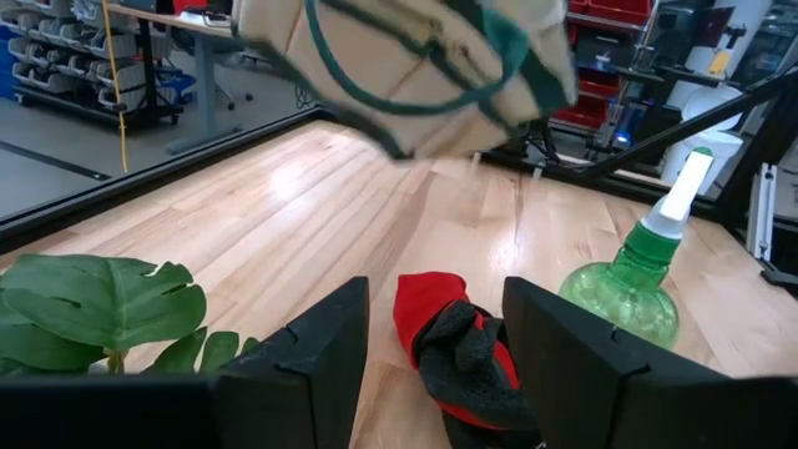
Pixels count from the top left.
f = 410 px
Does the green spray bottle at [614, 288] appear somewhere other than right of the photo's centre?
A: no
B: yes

A

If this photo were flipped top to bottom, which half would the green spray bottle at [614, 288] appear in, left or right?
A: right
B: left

A

